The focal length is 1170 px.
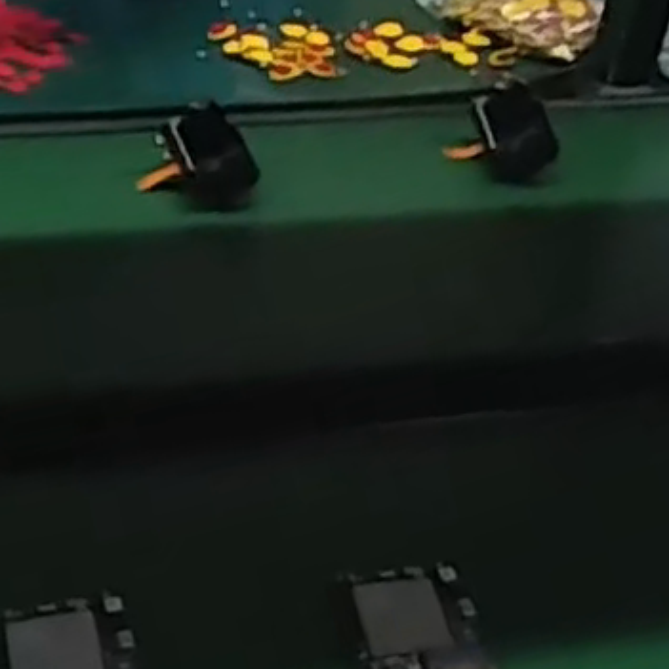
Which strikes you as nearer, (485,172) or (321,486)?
(321,486)

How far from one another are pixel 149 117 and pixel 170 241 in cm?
10.7

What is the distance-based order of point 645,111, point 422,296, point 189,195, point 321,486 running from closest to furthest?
point 321,486, point 189,195, point 422,296, point 645,111

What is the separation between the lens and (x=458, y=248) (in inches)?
35.89

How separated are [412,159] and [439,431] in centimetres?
31.2

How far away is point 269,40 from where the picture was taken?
1.011 m

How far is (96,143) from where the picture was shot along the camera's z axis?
85.9 centimetres

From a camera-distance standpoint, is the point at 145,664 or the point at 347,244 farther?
the point at 347,244

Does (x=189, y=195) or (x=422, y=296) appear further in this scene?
(x=422, y=296)

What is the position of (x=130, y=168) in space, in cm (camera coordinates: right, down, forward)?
(-14.5, -11.7, 83.9)

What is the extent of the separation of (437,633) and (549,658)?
56 millimetres

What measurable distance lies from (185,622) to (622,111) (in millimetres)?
643

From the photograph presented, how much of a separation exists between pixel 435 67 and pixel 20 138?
36.2cm

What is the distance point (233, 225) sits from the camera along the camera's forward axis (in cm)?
84.8

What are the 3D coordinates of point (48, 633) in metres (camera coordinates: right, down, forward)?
(-0.134, 0.140, 0.536)

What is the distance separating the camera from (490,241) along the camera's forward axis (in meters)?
0.920

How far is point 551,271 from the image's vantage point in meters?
0.985

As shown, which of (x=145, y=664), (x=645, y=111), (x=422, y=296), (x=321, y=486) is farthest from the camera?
(x=645, y=111)

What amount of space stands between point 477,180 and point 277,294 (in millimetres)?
175

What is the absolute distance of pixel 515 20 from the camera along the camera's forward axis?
105.7 cm

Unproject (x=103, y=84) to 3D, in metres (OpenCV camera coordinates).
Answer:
(-0.185, -0.198, 0.951)

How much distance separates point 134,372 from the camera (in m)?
0.830

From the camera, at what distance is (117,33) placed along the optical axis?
1.014 m
